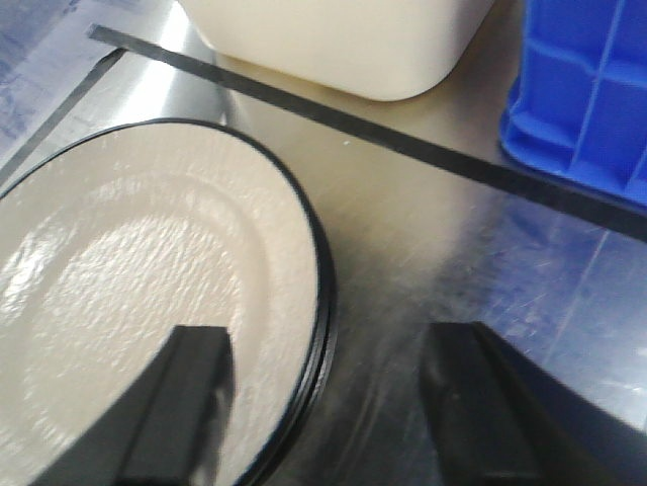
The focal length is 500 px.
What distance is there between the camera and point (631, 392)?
0.736 feet

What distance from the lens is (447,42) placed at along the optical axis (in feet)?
0.99

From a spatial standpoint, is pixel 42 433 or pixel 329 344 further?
pixel 42 433

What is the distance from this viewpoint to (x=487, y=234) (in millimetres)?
276

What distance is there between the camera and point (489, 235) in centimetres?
27.6

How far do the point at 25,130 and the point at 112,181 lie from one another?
0.17 meters

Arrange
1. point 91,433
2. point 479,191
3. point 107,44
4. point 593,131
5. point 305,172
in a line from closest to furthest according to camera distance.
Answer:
point 91,433, point 593,131, point 479,191, point 305,172, point 107,44

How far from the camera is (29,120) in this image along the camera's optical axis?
424 mm

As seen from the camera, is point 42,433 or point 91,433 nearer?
point 91,433

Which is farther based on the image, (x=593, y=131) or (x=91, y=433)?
(x=593, y=131)

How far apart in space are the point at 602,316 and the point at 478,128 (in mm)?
131

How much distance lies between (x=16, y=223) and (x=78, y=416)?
12.5 cm

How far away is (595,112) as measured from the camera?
0.785 feet

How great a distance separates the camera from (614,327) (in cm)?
23.6

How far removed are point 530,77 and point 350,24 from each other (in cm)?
10.9

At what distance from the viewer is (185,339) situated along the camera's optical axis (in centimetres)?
10.1

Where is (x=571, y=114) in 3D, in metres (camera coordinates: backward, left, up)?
(-0.251, -0.122, 0.056)

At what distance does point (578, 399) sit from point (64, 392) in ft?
0.86

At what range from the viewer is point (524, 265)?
0.26 m

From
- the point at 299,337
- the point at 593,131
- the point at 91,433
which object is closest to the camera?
the point at 91,433

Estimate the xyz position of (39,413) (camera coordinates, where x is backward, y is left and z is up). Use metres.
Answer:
(-0.262, 0.148, -0.096)

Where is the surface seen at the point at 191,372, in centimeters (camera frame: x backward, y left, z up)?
(-9.2, 2.4, -2.6)

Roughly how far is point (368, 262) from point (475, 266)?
58mm
